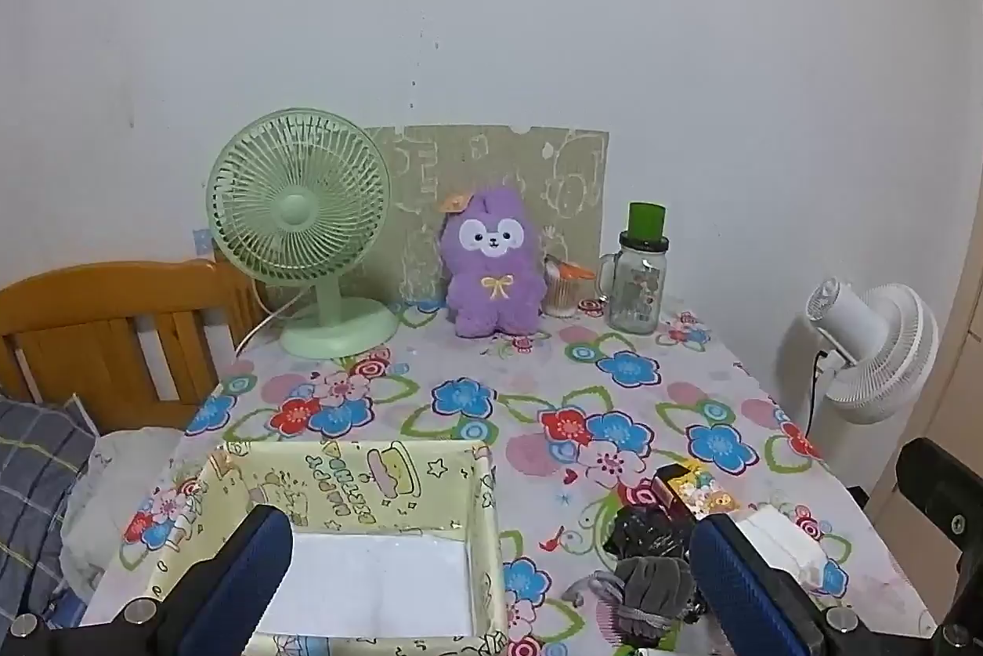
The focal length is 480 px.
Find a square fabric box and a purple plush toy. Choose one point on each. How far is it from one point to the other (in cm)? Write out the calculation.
Square fabric box: at (385, 611), depth ≈ 29.8 cm
Purple plush toy: at (489, 243), depth ≈ 65.2 cm
Gap across the image ≈ 35.0 cm
Depth gap = 65.2 − 29.8 = 35.4 cm
Distance = √(gap across the image² + depth gap²) = √(35.0² + 35.4²) = 49.8 cm
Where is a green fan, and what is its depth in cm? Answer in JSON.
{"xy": [298, 186], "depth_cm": 46.4}
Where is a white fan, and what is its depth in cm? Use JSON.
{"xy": [885, 335], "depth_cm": 65.5}
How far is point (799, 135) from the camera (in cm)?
66.5
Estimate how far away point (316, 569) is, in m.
0.32
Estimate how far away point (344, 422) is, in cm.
49.8
